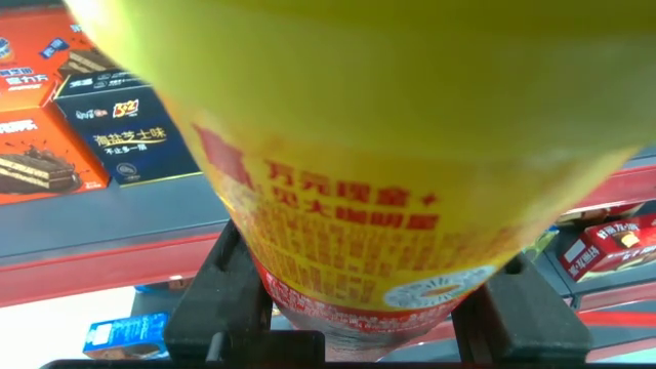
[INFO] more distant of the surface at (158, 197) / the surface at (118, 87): the surface at (158, 197)
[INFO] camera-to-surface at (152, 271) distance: 11.8 inches
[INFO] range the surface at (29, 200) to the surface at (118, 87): 6.4 inches
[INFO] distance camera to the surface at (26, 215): 12.1 inches
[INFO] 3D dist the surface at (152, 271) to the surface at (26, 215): 5.1 inches
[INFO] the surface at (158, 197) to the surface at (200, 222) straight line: 2.2 inches
